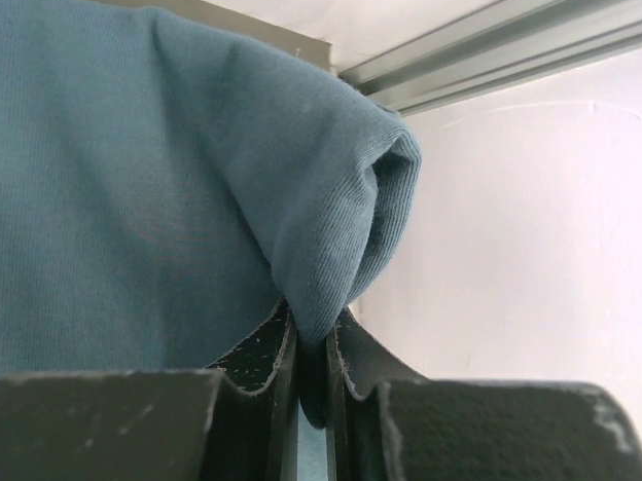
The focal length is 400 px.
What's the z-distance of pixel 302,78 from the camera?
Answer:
approximately 4.9 inches
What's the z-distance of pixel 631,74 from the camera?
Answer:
approximately 6.1 inches
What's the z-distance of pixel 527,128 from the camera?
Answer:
approximately 7.3 inches
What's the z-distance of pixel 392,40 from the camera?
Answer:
approximately 8.2 inches
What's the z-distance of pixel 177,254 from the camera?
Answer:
approximately 5.5 inches
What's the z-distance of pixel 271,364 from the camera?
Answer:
approximately 3.2 inches
